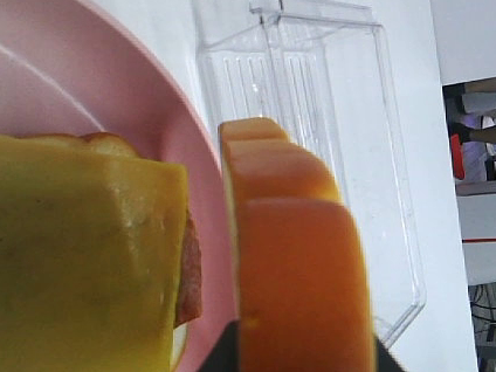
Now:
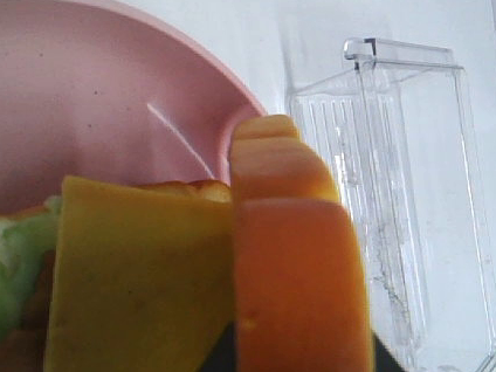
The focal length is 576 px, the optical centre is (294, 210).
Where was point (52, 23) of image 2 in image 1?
out of view
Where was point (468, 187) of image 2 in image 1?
[390, 144]
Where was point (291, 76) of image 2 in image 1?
[203, 31]
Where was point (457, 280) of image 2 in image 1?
[383, 235]
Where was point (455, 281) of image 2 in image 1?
[381, 236]
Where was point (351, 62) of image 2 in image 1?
[256, 16]
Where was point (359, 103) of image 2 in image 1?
[266, 58]
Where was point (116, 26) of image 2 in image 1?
out of view
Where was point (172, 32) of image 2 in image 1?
out of view
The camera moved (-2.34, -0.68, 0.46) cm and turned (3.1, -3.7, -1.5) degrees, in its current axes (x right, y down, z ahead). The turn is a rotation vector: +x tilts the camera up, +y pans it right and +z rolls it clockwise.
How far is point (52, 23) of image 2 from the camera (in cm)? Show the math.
In image 1: out of view, so can't triangulate
Depth ≈ 15.9 cm
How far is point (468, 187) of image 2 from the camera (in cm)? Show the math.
In image 1: (390, 144)
Lens distortion: small
With the camera's turn undone = (390, 144) rotated by (-3.1, 3.7, 1.5) degrees = (429, 178)
Parallax in x = 429 - 468 = -39 px
Pixels from centre = 429 - 294 = 135 px
Depth = (focal length * move right - pixels from centre * move ahead) / parallax = (576 * (-2.34) - 135 * 0.46) / (-39) = (-1347.84 - 62.1) / (-39) = -1409.94 / (-39) = 36.2 cm
